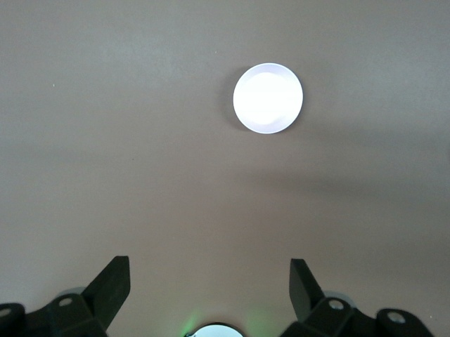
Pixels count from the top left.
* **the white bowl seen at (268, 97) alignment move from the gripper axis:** 8.4 centimeters right / 16.6 centimeters up.
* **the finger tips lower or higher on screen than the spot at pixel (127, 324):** Higher.
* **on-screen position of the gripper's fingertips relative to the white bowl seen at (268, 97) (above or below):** Below.
